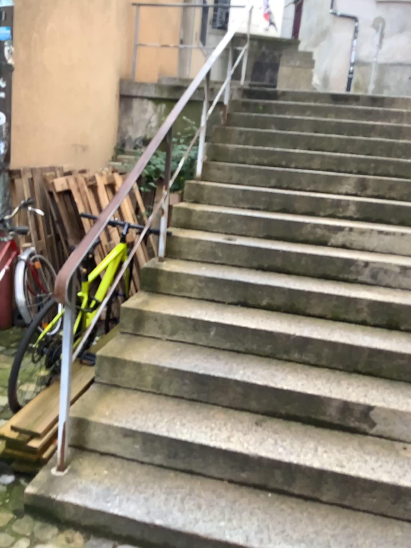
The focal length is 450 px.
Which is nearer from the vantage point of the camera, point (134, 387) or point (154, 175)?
point (134, 387)

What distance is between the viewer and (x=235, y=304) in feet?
9.05

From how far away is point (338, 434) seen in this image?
2.12 m

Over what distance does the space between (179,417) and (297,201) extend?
83.4 inches

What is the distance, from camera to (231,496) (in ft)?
6.20

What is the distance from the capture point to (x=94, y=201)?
365 cm

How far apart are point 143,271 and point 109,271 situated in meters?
0.25

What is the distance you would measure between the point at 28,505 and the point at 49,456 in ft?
0.70

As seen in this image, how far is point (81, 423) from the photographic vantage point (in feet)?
6.91

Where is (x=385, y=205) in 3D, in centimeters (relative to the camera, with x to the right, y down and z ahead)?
(139, -48, 343)

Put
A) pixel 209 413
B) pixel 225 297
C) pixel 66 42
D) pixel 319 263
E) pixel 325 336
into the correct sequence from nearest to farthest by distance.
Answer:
pixel 209 413, pixel 325 336, pixel 225 297, pixel 319 263, pixel 66 42

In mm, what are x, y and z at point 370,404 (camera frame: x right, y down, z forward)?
(794, 655, 2145)

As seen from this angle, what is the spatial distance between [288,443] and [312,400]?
25cm

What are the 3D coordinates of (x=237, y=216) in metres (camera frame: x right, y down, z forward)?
(0.25, -0.39, 3.36)

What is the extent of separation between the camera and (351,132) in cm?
448

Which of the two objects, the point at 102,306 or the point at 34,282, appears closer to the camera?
the point at 102,306

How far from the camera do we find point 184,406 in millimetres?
2242

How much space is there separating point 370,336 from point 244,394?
81 centimetres

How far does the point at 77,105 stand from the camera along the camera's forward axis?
172 inches

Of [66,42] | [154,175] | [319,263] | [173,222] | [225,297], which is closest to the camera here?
[225,297]

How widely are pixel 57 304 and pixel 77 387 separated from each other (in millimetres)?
539

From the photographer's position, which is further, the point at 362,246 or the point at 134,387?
the point at 362,246

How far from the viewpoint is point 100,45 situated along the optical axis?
4785mm
